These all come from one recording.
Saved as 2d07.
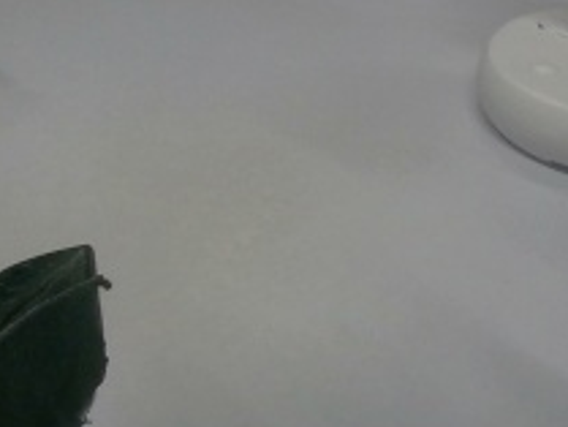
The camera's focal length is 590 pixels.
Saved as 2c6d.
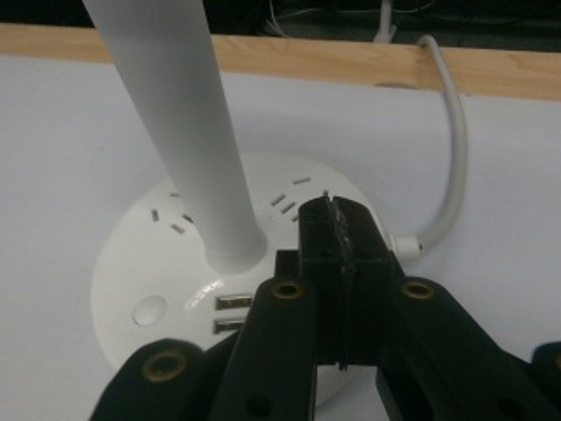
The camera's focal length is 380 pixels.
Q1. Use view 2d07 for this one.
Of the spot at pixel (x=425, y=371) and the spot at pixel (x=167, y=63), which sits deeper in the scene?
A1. The spot at pixel (x=167, y=63)

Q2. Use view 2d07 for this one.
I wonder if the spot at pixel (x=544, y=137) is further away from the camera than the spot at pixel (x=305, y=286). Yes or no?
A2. Yes

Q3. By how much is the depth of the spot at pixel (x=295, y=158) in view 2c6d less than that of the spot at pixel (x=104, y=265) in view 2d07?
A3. 36mm

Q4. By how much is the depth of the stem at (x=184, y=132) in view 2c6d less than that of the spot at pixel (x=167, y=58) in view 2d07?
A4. 249mm

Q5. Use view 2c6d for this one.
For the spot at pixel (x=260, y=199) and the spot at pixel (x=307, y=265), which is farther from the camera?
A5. The spot at pixel (x=260, y=199)

